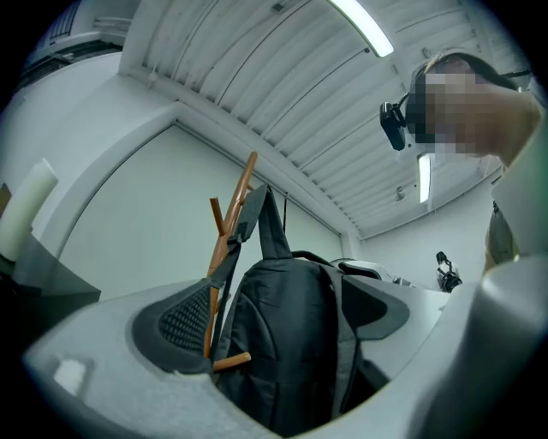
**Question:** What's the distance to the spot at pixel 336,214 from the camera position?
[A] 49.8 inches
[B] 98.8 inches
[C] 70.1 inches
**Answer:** [B] 98.8 inches

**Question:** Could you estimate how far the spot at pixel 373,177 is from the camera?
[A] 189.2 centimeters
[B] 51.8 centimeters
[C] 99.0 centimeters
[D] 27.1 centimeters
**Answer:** [A] 189.2 centimeters

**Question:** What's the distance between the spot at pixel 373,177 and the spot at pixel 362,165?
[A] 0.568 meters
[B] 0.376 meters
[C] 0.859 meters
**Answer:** [B] 0.376 meters

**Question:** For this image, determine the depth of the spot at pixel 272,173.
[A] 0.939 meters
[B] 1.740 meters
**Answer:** [B] 1.740 meters

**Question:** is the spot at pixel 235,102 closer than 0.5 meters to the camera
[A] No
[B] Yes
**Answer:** [A] No

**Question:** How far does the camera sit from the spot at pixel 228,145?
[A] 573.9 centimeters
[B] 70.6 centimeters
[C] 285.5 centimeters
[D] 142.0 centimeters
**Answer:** [D] 142.0 centimeters

